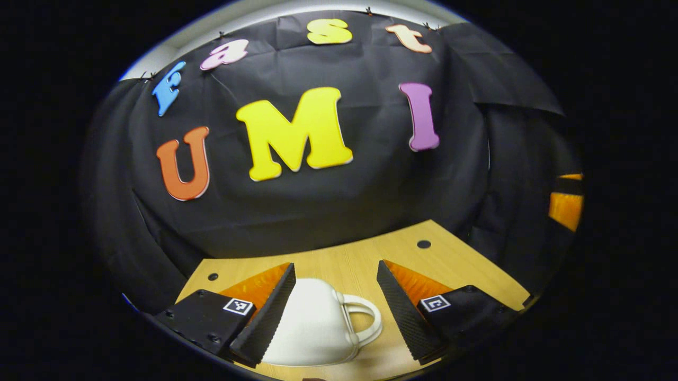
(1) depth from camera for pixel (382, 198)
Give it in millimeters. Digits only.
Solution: 572
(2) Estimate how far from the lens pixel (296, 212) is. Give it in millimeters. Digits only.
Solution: 546
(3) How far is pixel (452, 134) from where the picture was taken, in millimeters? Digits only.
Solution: 520
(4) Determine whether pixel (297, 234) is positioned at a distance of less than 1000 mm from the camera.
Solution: yes
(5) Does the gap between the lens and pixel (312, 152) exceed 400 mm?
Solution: yes
